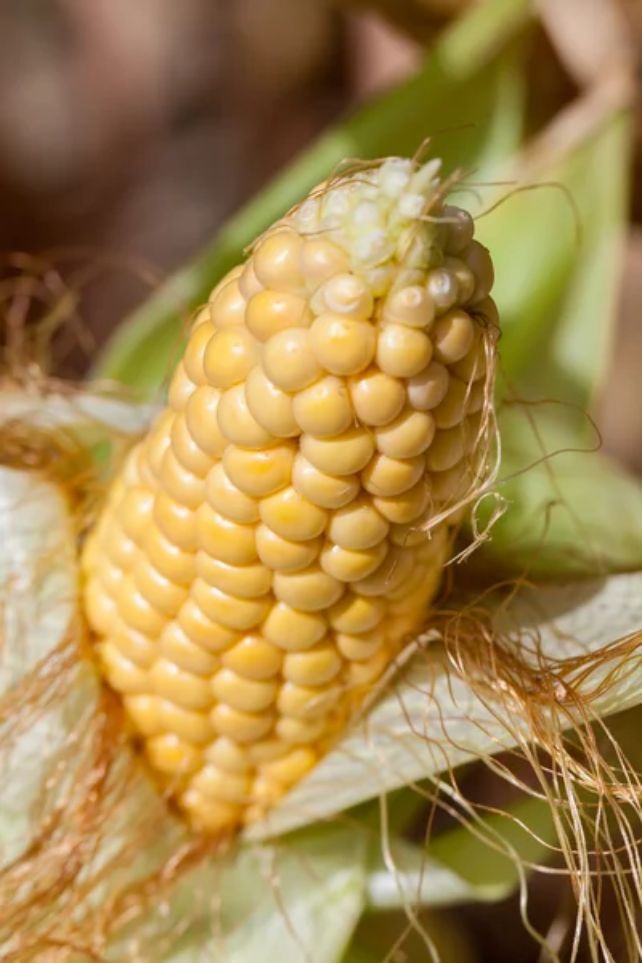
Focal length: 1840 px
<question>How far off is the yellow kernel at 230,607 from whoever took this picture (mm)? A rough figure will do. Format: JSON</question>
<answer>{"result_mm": 241}</answer>
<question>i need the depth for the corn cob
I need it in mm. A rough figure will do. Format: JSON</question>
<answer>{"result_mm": 228}</answer>
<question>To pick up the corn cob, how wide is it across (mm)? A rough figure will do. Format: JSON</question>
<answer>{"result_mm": 40}</answer>
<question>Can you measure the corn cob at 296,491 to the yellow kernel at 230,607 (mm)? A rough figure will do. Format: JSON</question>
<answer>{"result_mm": 22}</answer>
